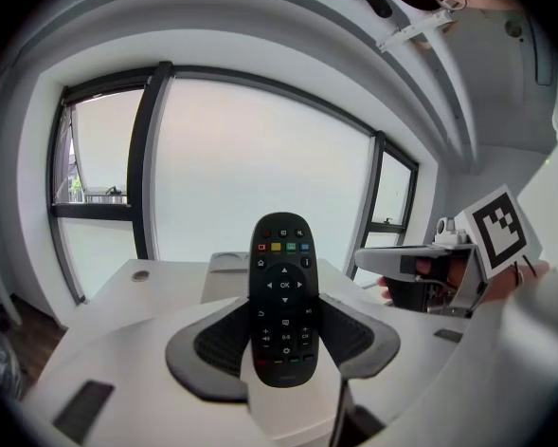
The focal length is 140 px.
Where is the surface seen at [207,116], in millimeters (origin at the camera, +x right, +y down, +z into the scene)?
(-418, -623, 671)

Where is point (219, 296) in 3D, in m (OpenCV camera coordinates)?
(-0.128, 0.156, 0.273)

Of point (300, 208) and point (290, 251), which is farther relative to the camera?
point (300, 208)

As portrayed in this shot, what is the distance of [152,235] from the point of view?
69.3 centimetres

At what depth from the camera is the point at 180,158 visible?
2.249ft

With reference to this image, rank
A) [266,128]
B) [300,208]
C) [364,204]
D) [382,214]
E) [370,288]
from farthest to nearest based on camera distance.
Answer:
[370,288]
[382,214]
[364,204]
[300,208]
[266,128]

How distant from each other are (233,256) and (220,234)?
49.5cm

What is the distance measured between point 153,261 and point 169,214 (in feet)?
1.315

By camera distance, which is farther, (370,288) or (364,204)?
(370,288)

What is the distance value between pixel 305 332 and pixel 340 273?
0.576 metres

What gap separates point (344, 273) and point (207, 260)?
1274 millimetres

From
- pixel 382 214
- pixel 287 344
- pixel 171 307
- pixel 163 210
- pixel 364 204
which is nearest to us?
pixel 287 344

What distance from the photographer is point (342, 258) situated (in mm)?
1311

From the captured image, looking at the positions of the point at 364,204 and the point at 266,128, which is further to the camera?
the point at 364,204

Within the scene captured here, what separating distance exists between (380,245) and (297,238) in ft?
5.995

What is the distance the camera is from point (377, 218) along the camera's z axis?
131.7 centimetres

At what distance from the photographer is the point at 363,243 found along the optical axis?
3.980 ft

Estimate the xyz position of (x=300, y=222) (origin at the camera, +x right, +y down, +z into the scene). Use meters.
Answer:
(0.017, -0.001, 0.108)

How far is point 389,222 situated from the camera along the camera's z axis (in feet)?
4.666

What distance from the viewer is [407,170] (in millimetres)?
1333

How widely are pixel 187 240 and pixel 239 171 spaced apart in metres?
0.537

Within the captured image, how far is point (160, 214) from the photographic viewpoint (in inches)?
28.10

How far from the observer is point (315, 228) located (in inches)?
43.36
